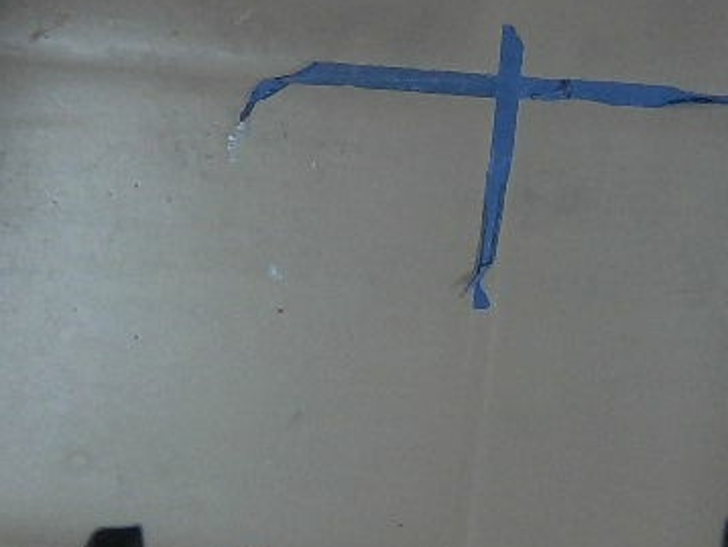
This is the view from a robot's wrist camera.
Q1. The spot at pixel (230, 200) — depth, in millimetres? Answer in JSON.
A1. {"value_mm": 427}

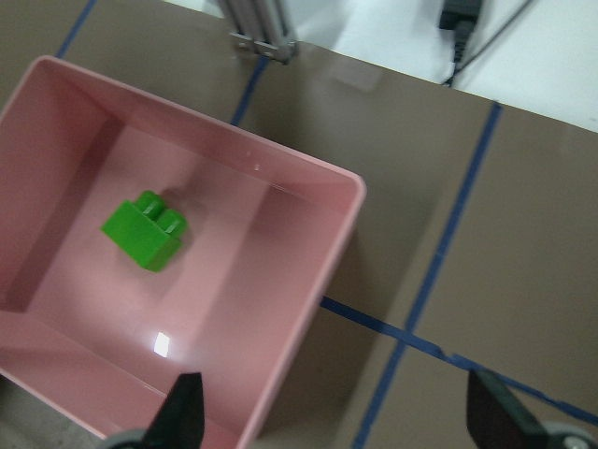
Q2. The spot at pixel (203, 288) — depth, in millimetres? Answer in JSON.
A2. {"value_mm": 417}

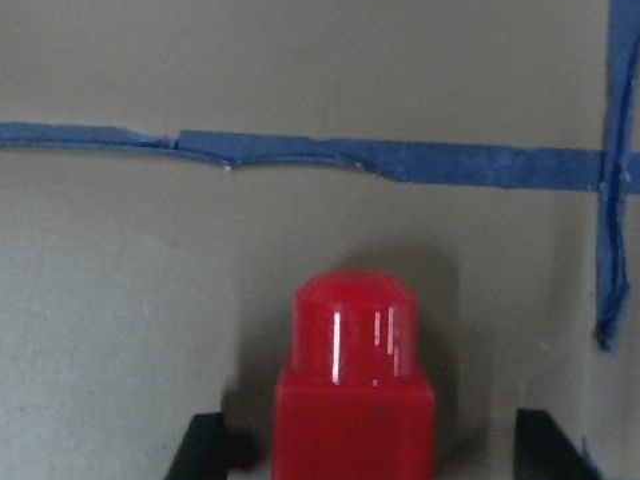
Q3. The spot at pixel (515, 150) — depth, in millimetres? Answer in JSON.
A3. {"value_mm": 153}

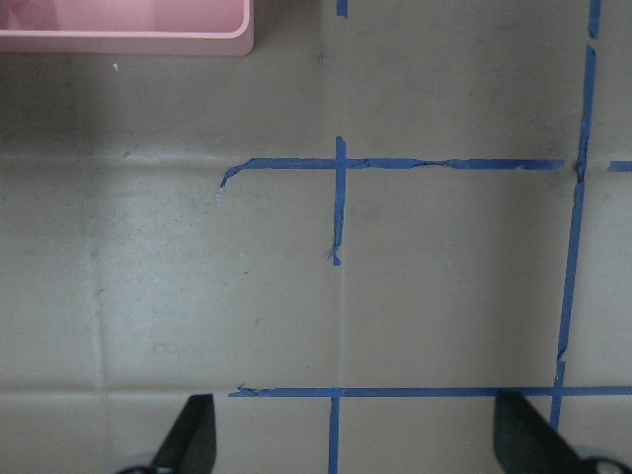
Q4. The spot at pixel (579, 55) — depth, in millimetres? Answer in JSON.
A4. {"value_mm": 436}

